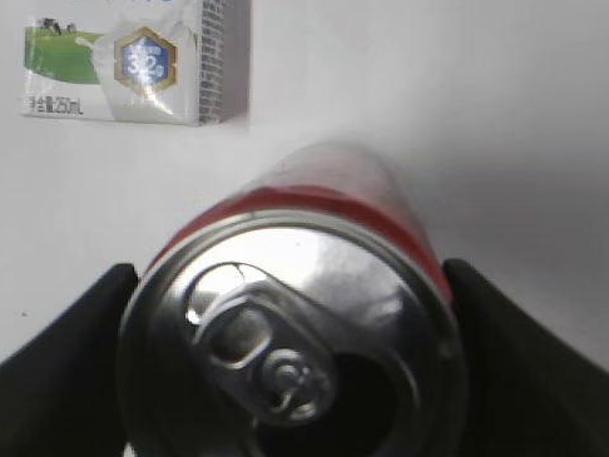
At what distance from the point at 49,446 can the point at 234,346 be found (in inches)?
1.01

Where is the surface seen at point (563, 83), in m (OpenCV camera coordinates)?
(0.101, -0.057, 0.240)

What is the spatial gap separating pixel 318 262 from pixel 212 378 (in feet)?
0.072

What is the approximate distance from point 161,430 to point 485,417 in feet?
0.160

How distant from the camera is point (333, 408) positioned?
0.292 feet

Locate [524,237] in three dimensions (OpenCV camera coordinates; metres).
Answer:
(0.090, 0.003, 0.256)

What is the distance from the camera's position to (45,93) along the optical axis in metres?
0.216

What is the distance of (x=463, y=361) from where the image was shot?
0.091 m

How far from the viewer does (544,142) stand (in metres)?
0.246

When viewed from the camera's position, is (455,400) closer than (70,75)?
Yes

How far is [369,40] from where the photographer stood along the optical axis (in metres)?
0.243

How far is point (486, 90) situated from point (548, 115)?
0.085 feet

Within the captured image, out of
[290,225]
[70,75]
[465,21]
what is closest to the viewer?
[290,225]

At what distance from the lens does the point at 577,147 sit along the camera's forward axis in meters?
0.246

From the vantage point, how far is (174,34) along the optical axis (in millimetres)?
209

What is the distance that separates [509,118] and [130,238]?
0.551 ft

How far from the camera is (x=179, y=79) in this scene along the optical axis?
0.212 m

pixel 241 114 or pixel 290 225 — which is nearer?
pixel 290 225

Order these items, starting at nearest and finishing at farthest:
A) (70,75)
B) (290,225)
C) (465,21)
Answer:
(290,225), (70,75), (465,21)

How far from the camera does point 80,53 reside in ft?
0.696

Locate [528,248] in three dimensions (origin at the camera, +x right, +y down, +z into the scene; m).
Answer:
(0.092, 0.008, 0.257)

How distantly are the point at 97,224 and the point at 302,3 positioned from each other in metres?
0.131
